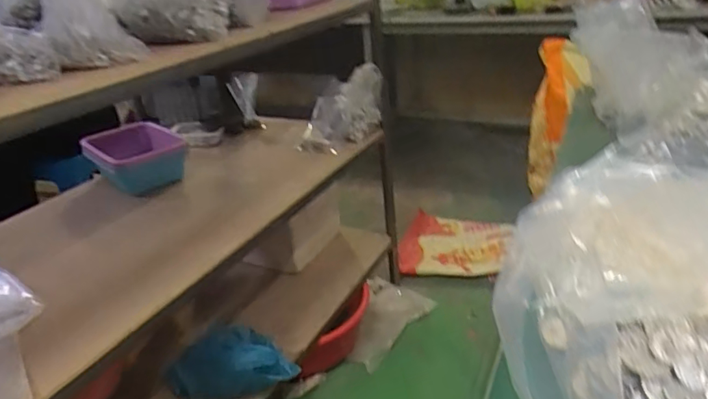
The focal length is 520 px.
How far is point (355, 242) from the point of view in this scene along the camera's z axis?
66.60 inches

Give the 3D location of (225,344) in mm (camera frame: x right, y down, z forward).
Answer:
(-282, 319, 1139)

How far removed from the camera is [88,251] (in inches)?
38.35

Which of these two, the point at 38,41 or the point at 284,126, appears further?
the point at 284,126

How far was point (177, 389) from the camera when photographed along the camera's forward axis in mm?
1177

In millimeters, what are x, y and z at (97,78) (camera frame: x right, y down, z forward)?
(-359, -169, 717)

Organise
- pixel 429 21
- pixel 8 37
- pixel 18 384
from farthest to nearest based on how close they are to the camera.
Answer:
pixel 429 21
pixel 8 37
pixel 18 384

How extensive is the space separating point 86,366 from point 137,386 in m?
0.694

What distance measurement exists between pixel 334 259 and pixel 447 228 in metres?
0.570

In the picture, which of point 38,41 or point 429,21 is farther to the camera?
point 429,21

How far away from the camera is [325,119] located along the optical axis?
1495 mm

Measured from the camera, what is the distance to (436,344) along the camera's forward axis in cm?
158.2

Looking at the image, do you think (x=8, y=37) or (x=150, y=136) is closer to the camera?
(x=8, y=37)

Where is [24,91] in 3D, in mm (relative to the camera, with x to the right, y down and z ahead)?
(-445, -145, 691)

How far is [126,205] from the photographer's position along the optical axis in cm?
120.3

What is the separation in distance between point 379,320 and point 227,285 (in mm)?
490

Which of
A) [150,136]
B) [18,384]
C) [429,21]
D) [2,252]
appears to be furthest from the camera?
[429,21]

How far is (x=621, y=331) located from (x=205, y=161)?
1.198 meters

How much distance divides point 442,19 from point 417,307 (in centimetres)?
120.3

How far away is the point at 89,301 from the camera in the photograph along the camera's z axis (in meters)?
0.837

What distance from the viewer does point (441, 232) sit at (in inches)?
79.59

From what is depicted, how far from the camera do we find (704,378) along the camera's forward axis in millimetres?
423

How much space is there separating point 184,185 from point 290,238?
0.354 m
